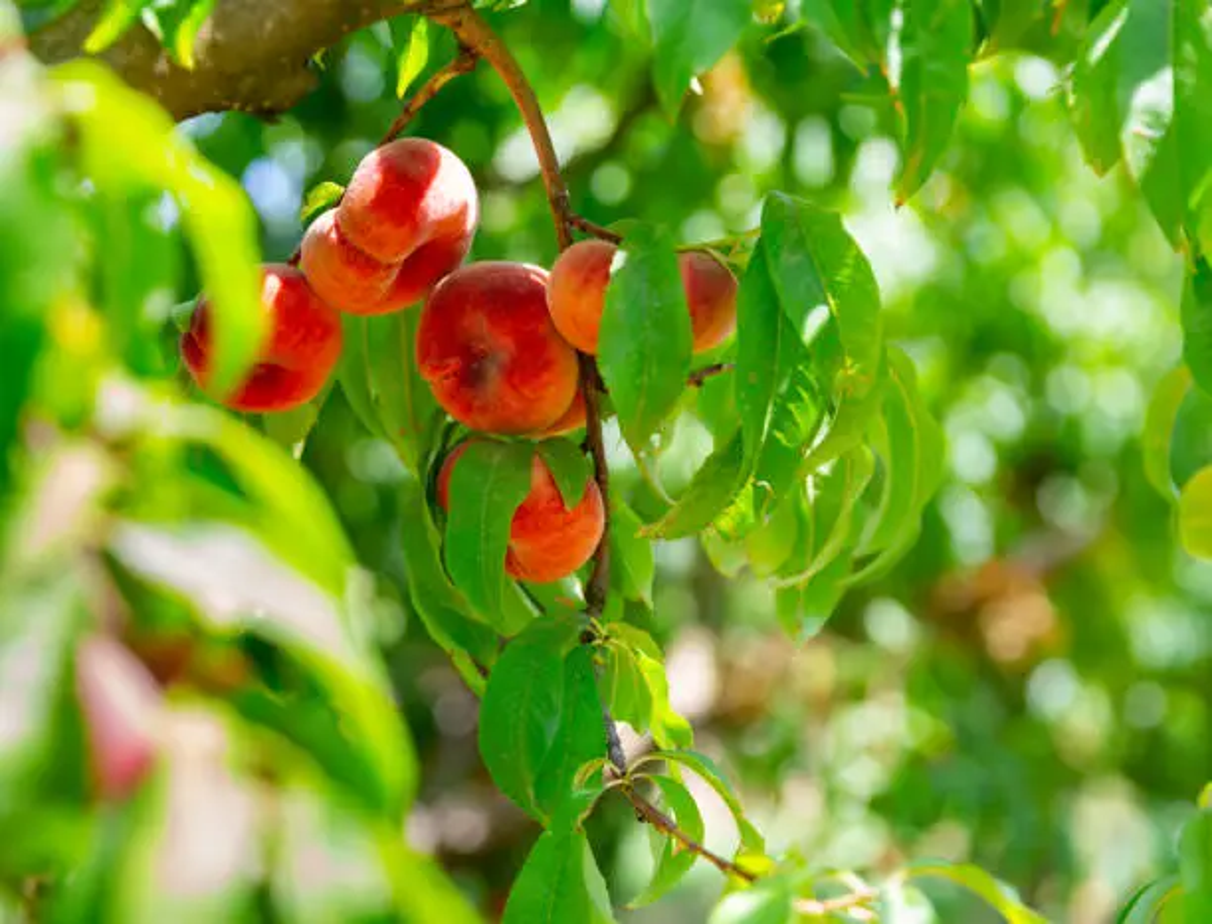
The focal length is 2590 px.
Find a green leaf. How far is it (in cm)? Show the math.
Location: (199, 190)
Edges: (84, 64), (262, 337)
Apparent size = sqrt((262 - 84)**2 + (337 - 64)**2) = 326 px
Physical size ~ 8.8 cm
Distance = focal length * physical size / apparent size = 2590 * 8.8 / 326 = 69.9 cm
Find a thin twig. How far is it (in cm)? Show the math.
Location: (682, 835)
Edges: (622, 792), (753, 881)
Apparent size = sqrt((753 - 622)**2 + (881 - 792)**2) = 158 px
Physical size ~ 5.8 cm
Distance = focal length * physical size / apparent size = 2590 * 5.8 / 158 = 95.1 cm
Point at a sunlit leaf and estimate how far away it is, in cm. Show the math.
Location: (644, 333)
Edges: (638, 450), (648, 226)
Apparent size = sqrt((648 - 638)**2 + (450 - 226)**2) = 224 px
Physical size ~ 8.3 cm
Distance = focal length * physical size / apparent size = 2590 * 8.3 / 224 = 96.0 cm
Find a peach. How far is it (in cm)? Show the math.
Location: (595, 277)
Edges: (549, 289), (735, 299)
Apparent size = sqrt((735 - 549)**2 + (299 - 289)**2) = 186 px
Physical size ~ 7.5 cm
Distance = focal length * physical size / apparent size = 2590 * 7.5 / 186 = 104.4 cm
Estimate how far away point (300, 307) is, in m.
1.096
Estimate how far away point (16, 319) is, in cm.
66.9
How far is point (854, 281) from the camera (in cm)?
96.5
